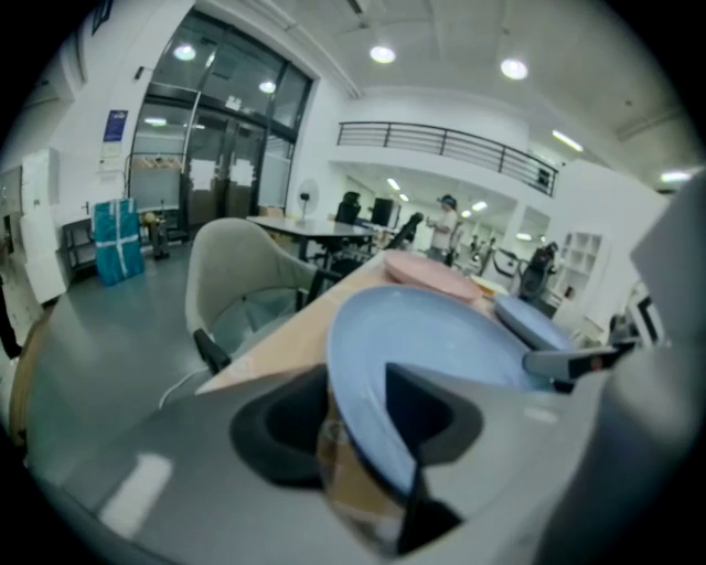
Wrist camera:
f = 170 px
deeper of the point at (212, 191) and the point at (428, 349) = The point at (212, 191).
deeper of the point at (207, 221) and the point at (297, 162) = The point at (297, 162).
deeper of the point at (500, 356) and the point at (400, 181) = The point at (400, 181).
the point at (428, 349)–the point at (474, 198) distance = 577 cm.
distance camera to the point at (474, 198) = 397 cm.
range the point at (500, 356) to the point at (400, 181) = 584 cm.
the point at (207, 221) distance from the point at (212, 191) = 57 cm.
